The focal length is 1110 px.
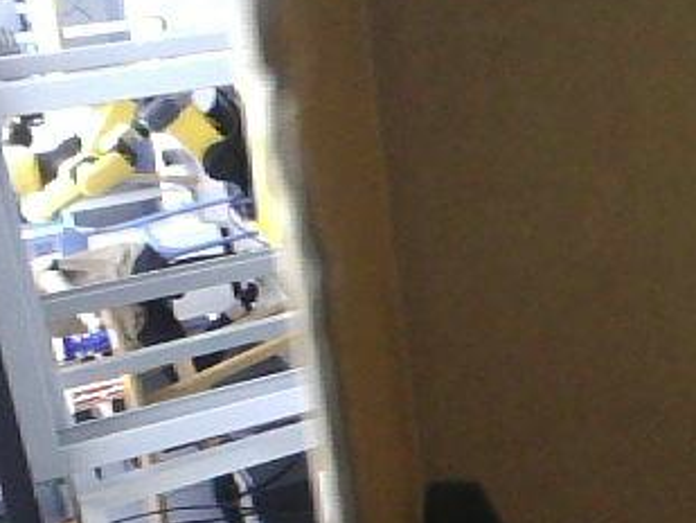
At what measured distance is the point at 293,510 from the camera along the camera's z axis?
193.7 cm

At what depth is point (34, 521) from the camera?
1.45m

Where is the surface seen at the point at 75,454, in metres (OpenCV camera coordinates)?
(-0.358, 0.255, 1.490)

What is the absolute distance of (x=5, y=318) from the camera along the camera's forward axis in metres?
1.44

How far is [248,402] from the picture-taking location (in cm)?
159.3

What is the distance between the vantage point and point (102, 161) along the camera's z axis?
314.3cm

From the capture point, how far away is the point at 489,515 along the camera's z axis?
0.11m

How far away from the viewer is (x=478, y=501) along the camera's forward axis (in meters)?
0.11

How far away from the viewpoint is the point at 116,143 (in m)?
3.15

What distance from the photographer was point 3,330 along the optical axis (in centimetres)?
143.4

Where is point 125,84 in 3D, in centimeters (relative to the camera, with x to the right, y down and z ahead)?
(-32.9, -26.2, 167.4)
